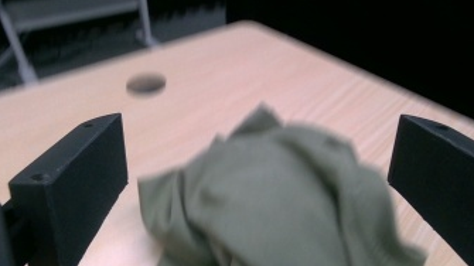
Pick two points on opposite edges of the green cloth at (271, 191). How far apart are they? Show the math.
True size ≈ 15.8 cm
Edge pixels: (139, 191), (388, 191)
Apparent size = 388 - 139 = 249 px
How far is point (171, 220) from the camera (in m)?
0.192
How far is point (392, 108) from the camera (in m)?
0.363
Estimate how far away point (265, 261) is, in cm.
14.2
